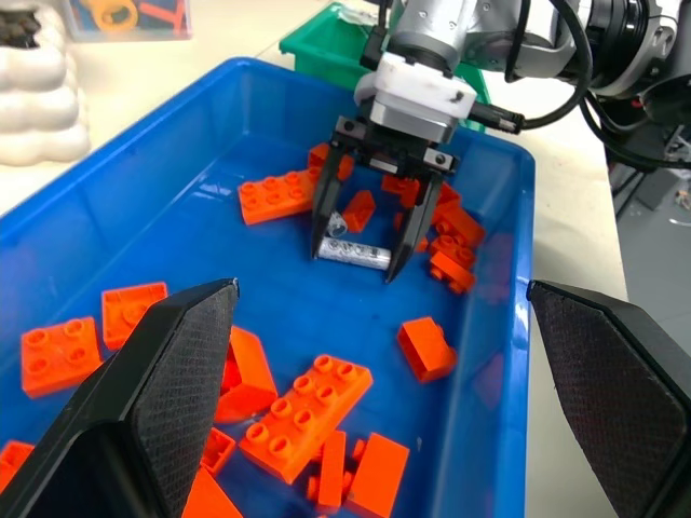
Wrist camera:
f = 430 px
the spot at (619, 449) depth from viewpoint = 6.7 centimeters.
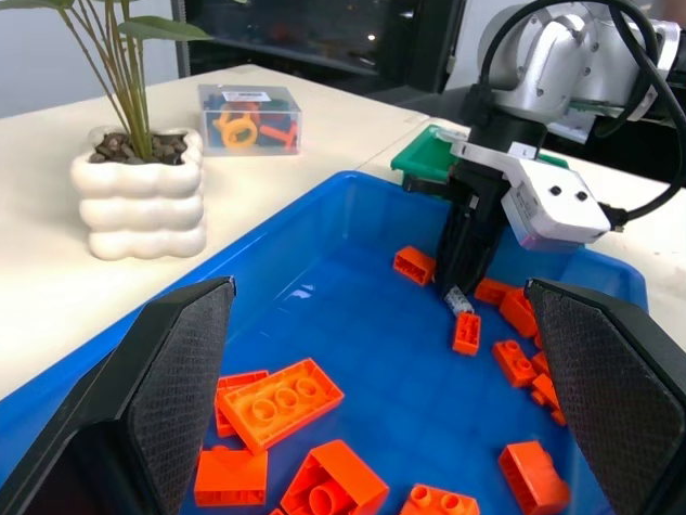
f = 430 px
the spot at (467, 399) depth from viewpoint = 25.0 centimeters.
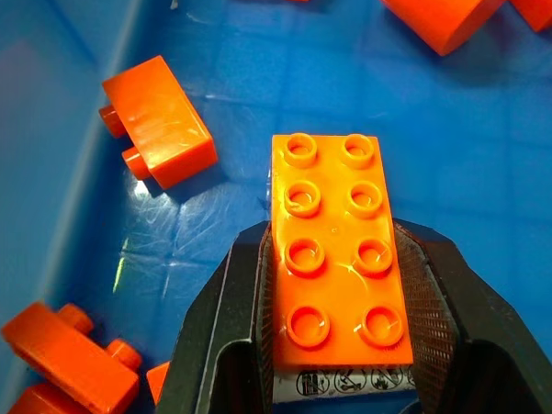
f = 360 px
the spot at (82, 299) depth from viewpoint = 10.1 centimeters.
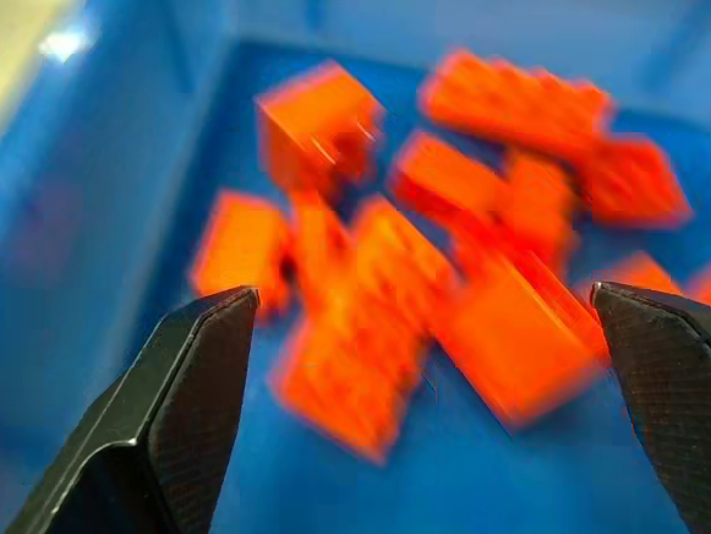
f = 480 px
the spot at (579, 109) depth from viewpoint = 18.2 centimeters.
